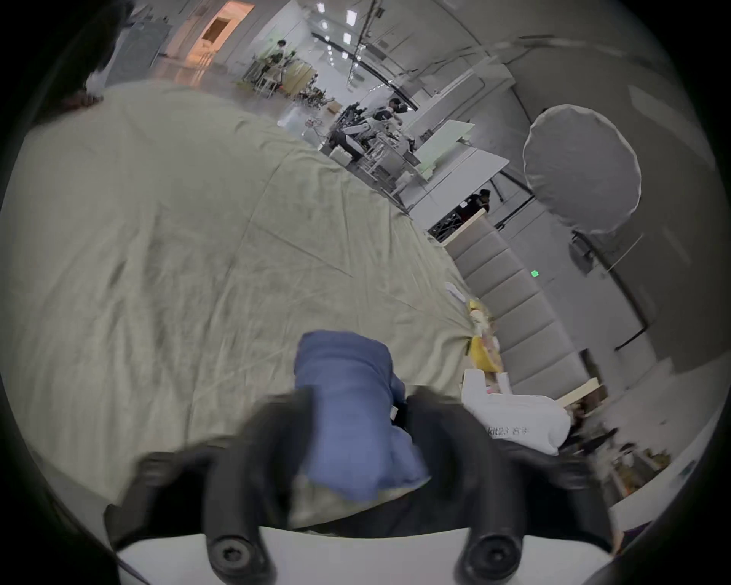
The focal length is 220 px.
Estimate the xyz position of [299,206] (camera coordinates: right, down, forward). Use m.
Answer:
(-0.140, -0.183, 0.422)

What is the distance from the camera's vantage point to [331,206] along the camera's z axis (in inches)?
20.98

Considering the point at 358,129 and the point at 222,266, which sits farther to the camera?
the point at 358,129

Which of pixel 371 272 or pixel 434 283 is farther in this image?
pixel 434 283

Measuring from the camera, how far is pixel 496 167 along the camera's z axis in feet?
7.353

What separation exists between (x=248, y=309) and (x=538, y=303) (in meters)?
1.097

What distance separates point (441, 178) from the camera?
10.624ft

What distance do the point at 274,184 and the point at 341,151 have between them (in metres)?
3.175

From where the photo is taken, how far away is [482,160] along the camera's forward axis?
2.550 metres

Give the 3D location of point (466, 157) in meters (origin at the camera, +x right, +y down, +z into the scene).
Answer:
(1.693, -2.306, 2.949)

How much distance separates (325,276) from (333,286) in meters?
0.022

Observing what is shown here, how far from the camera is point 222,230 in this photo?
247mm

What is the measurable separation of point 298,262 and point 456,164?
387.5cm

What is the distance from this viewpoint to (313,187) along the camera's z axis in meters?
0.532

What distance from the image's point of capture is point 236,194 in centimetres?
30.5

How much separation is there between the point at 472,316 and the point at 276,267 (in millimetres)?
818

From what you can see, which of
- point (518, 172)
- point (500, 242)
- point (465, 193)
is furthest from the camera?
point (518, 172)

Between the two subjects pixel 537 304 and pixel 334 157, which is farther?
pixel 334 157

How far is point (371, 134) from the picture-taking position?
3.281m

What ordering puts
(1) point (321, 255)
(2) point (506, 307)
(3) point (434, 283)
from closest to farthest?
1. (1) point (321, 255)
2. (3) point (434, 283)
3. (2) point (506, 307)

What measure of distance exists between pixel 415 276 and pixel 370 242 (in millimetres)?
190

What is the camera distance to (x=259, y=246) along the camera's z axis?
0.928 ft

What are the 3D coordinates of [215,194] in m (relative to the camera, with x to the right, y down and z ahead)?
(-0.241, -0.158, 0.269)
